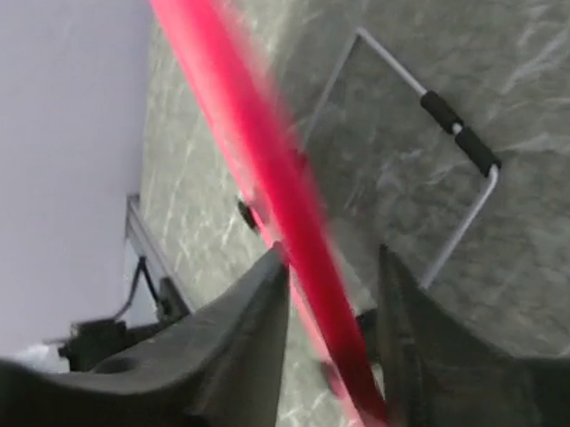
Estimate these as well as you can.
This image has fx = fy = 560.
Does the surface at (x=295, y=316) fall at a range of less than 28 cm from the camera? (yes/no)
No
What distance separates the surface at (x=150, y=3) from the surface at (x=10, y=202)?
Approximately 33.8 cm
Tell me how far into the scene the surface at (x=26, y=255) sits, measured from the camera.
Approximately 87.2 cm
